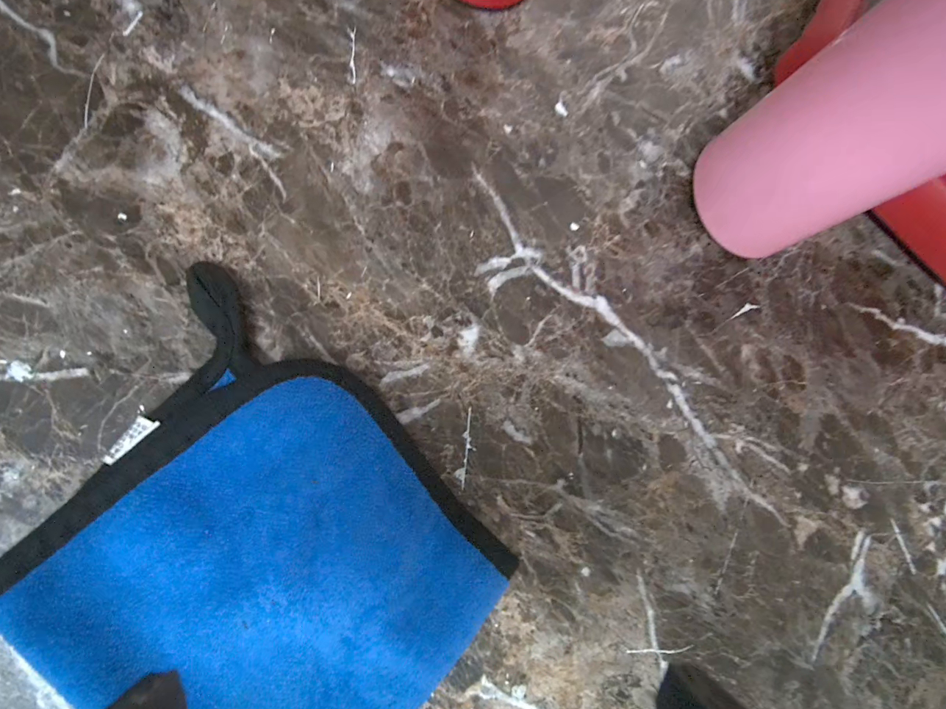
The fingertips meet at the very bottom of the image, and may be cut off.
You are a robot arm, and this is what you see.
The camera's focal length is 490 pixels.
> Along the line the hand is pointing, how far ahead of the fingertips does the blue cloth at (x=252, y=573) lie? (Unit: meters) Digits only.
0.084
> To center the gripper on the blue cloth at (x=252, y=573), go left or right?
left
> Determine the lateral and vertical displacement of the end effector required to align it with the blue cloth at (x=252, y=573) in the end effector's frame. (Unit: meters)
left 0.067, then down 0.050
